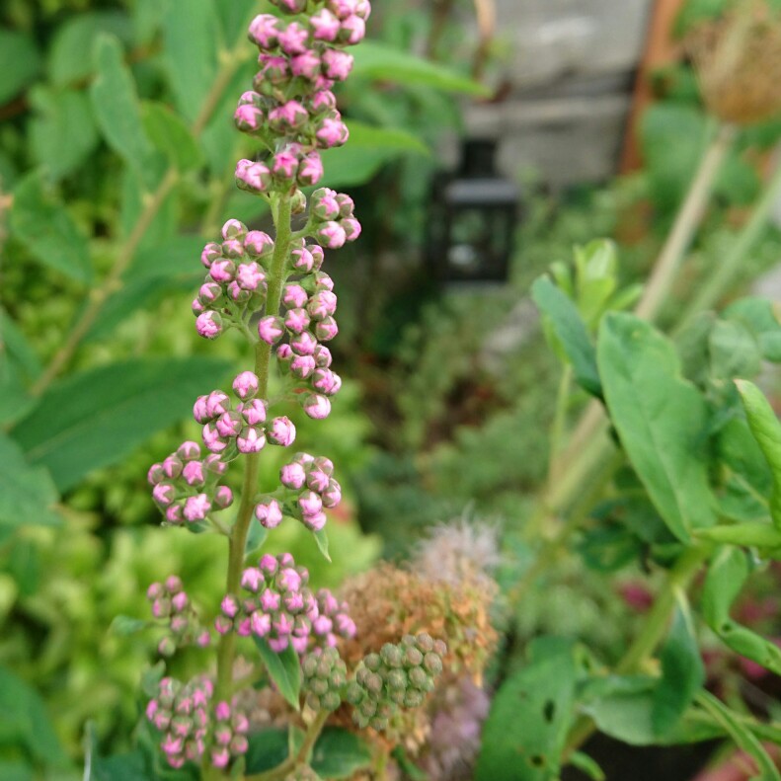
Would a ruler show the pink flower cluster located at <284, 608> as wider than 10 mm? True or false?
true
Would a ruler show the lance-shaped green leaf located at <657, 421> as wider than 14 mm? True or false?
true
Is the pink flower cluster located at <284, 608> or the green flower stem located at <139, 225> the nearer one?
The closer one is the pink flower cluster.
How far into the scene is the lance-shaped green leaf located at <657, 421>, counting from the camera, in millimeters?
It's 339 mm away.
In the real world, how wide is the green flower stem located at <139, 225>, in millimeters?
About 5 mm.
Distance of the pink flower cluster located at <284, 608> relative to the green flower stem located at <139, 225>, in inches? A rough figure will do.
roughly 10 in
